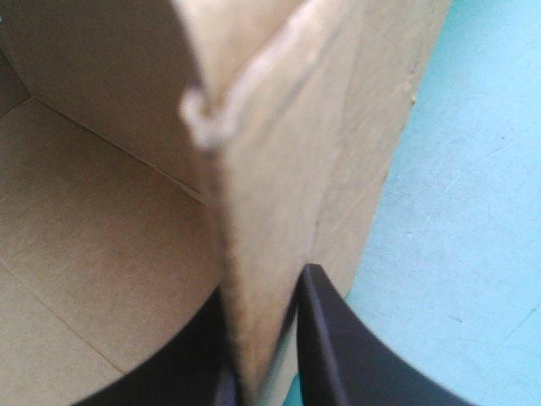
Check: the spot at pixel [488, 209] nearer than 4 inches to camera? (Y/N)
N

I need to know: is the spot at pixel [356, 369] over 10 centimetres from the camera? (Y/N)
N

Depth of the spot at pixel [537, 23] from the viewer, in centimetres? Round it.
~32 centimetres

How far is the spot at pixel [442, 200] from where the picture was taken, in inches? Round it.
~10 inches

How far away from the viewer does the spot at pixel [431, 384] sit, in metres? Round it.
~0.07 metres

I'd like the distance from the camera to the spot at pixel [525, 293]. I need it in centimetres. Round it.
~22 centimetres

